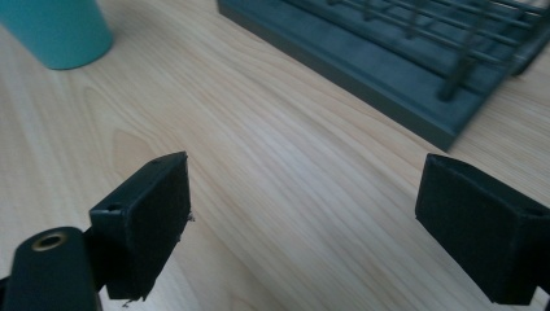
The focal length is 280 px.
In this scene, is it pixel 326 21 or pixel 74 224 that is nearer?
pixel 74 224

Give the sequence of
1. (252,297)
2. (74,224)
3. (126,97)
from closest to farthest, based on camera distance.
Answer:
(252,297) → (74,224) → (126,97)

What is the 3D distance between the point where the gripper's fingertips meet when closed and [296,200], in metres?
0.036

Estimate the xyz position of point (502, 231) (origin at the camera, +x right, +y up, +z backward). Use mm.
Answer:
(52, -17, -63)

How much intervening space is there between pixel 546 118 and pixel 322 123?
5.19 inches

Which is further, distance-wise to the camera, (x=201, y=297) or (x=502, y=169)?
(x=502, y=169)

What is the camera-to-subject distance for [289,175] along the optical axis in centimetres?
15.3

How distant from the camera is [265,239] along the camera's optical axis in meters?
0.133

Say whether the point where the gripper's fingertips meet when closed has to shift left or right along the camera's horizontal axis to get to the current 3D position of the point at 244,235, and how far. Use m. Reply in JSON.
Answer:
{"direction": "left", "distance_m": 0.023}

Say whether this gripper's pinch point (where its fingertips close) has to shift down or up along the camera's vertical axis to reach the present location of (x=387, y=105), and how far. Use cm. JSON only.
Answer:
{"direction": "up", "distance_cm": 3.6}

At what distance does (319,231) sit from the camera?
0.134 meters

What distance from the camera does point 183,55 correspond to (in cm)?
22.7

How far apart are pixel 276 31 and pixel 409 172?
0.141 metres

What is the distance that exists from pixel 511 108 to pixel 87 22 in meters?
0.299

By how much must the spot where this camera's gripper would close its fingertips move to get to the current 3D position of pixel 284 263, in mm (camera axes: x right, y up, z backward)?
(-4, -42, -13)

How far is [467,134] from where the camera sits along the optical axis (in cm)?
16.3

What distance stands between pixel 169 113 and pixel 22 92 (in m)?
0.123

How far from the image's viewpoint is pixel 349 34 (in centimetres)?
19.3

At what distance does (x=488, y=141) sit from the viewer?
158 mm

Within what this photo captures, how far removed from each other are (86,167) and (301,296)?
0.461ft

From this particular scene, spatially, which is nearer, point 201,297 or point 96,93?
point 201,297

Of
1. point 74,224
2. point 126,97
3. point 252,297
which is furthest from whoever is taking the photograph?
point 126,97

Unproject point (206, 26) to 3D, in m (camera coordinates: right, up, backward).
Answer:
(-0.061, 0.116, -0.253)

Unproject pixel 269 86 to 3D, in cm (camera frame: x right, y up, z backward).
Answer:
(-0.4, 4.8, -19.8)

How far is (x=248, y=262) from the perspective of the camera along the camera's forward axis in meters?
0.127

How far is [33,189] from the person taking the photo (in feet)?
0.516

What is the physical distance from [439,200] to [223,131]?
12.5 cm
